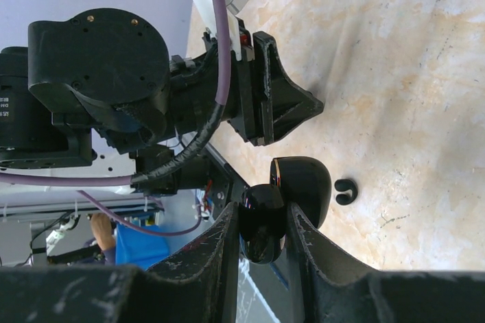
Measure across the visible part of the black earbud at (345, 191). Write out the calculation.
Physical size ≈ 2.4 cm
Opposite edges: (345, 179), (347, 204)
Size in the image = sqrt((347 - 345)^2 + (204 - 179)^2) = 25 px
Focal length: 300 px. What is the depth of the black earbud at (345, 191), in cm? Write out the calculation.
Depth = focal length * physical size / size in the image = 300 * 2.4 / 25 = 28.8 cm
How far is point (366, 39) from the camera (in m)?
0.28
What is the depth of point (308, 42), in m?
0.35
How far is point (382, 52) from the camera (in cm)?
26.4
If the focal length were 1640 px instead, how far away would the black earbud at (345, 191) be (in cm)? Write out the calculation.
Depth = focal length * physical size / size in the image = 1640 * 2.4 / 25 = 157.4 cm
